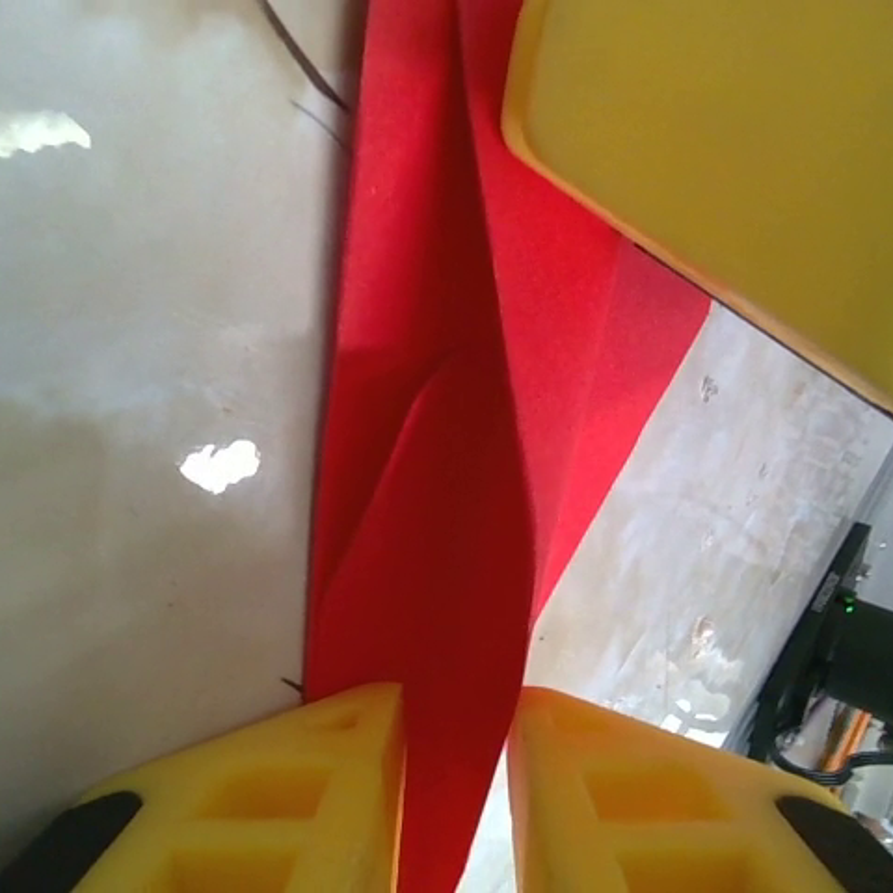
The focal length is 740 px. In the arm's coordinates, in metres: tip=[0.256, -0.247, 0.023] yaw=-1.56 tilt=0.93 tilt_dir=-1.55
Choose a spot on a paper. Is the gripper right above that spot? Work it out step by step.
Paper: at (428, 467)
Where the gripper would land: (457, 720)
Offset right in the image ≈ 0.001 m
Offset up in the image ≈ 0.035 m
Image right, in the arm's axes = (cos(yaw), sin(yaw)) = (cos(-1.56), sin(-1.56)) = (0.011, -1.000)
Image up, in the arm's axes = (-sin(yaw), cos(yaw)) = (1.000, 0.011)
Move = offset right × image right + offset up × image up = 0.001 × (0.011, -1.000) + 0.035 × (1.000, 0.011) = (0.035, -0.001) m
Target = tip + move = (0.256, -0.247) + (0.035, -0.001) = (0.291, -0.248) m
Distance to move = √(0.035² + (-0.001)²) = 0.035 m
Lined up (within 0.02 m)? 0.035 ≥ 0.02, so no
